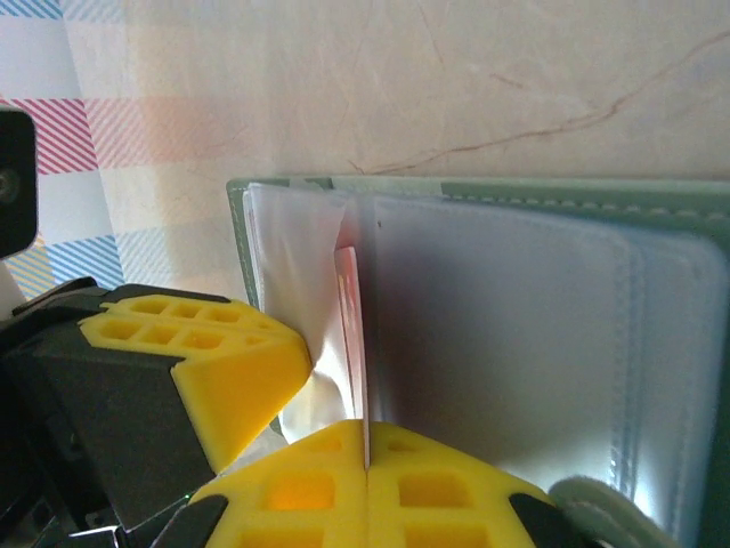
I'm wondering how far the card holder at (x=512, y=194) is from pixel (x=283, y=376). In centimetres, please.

8.7 cm.

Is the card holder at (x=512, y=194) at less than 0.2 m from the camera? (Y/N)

Y.

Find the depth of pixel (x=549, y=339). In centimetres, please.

7.2 cm.

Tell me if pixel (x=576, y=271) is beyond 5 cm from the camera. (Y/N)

Y.

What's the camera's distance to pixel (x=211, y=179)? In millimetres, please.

207 mm.

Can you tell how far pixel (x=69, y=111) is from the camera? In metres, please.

0.549 m.

